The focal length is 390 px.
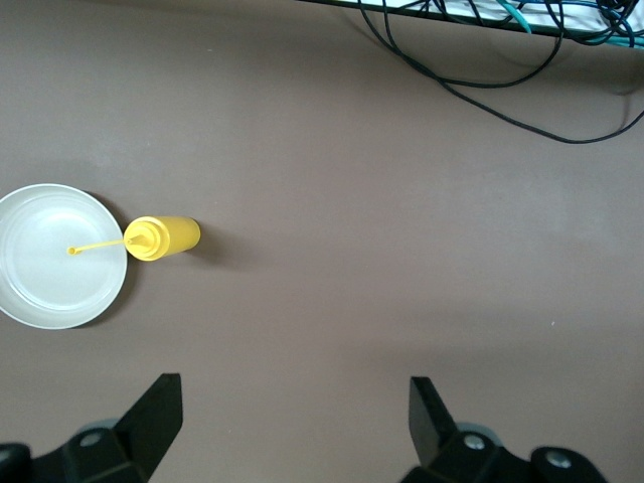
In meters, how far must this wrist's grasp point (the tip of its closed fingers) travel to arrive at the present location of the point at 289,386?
0.440

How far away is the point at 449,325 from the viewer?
582mm

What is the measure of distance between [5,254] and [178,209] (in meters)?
0.244

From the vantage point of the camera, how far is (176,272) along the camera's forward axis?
1.828 feet

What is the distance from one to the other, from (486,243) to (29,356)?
2.248 feet

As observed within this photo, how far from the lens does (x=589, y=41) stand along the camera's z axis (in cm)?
56.7

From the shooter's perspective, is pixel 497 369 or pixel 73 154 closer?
pixel 73 154

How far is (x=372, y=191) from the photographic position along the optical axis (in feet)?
1.852

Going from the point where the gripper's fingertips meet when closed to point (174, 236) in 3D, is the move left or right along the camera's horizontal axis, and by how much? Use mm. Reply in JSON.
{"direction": "left", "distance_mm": 160}

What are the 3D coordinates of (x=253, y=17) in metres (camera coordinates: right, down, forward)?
(-0.100, -0.317, 0.543)

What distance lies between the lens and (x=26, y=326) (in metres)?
0.552

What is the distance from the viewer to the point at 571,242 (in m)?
0.585

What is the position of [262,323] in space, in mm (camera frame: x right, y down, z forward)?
(-91, 117, 567)

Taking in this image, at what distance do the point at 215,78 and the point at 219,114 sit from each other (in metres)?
0.049

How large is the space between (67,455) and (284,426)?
52.5 centimetres

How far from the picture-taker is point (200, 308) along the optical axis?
562 millimetres

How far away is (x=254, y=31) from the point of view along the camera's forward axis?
544 mm

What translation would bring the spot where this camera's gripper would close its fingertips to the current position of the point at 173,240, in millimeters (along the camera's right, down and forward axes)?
(-160, -62, 275)

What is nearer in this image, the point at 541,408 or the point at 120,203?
the point at 120,203

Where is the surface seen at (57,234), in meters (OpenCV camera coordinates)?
(-0.373, -0.011, 0.540)

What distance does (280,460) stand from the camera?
0.580 metres

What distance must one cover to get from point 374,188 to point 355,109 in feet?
0.383

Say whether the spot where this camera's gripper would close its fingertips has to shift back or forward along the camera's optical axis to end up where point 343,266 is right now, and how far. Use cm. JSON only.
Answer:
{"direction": "forward", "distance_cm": 40.4}

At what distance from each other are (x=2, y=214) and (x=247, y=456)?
1.586ft
